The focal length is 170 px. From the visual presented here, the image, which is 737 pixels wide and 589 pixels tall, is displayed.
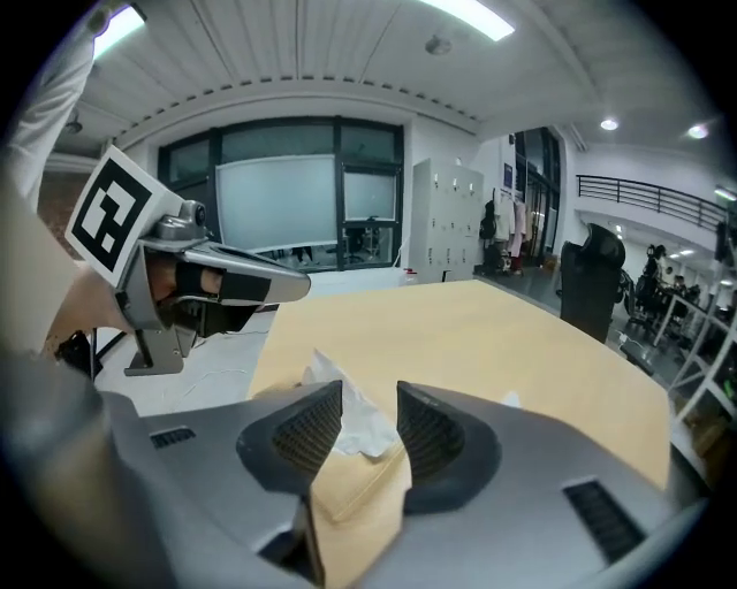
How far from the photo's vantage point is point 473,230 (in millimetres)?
2049

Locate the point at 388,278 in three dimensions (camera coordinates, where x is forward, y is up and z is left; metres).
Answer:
(2.442, 0.265, -0.295)

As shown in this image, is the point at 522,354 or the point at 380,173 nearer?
the point at 522,354

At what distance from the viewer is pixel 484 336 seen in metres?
0.419

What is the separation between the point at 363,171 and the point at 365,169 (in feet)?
0.158

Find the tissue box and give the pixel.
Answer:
(358, 507)

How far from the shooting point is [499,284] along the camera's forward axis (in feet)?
7.795

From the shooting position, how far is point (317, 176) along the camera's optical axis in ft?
6.511

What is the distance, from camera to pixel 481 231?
2.450m

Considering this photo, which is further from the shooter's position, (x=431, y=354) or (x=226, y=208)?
(x=226, y=208)

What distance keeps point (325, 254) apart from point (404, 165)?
5.627 ft

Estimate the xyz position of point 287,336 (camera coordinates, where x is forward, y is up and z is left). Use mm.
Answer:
(429, -102, 211)

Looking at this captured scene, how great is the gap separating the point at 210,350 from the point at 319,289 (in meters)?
1.467

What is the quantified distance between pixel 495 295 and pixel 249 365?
1.884 metres

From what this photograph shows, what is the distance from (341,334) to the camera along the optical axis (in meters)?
0.442

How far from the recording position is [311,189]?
203.4cm

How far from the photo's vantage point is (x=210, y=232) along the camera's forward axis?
1.776m

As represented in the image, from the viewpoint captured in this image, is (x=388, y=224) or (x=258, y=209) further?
(x=388, y=224)
